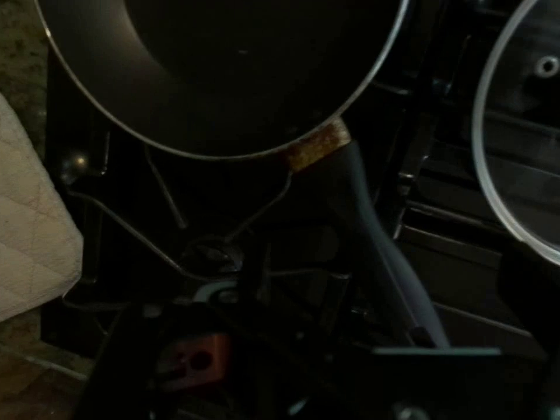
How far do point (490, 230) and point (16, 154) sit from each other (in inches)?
15.45

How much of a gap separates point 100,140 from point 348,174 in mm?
209

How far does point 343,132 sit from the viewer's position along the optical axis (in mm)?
233

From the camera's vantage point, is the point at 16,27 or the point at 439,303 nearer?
the point at 439,303

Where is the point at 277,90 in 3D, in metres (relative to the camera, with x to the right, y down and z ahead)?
(-0.001, -0.072, 0.257)

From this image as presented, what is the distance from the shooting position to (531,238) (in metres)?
0.249

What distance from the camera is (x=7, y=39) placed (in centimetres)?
36.6

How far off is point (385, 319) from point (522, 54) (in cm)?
16.2

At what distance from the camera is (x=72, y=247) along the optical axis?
39.3 cm

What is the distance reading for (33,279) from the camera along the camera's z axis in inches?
16.66

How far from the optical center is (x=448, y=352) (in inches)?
3.75

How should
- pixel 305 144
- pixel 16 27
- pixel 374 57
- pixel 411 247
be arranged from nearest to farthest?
pixel 374 57, pixel 305 144, pixel 411 247, pixel 16 27

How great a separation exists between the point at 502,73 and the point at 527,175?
2.49 inches

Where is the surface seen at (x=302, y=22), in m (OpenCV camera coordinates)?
(0.013, -0.108, 0.246)

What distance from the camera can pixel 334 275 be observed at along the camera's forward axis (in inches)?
12.40

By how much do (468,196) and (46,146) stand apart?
0.347 metres

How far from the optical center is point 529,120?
23.7 cm

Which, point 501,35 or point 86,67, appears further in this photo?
point 86,67

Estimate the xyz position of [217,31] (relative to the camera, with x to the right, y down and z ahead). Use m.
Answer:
(-0.037, -0.107, 0.260)

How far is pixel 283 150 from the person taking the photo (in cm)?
24.0

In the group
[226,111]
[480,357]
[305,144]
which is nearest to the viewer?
[480,357]

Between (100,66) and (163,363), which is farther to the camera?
(100,66)
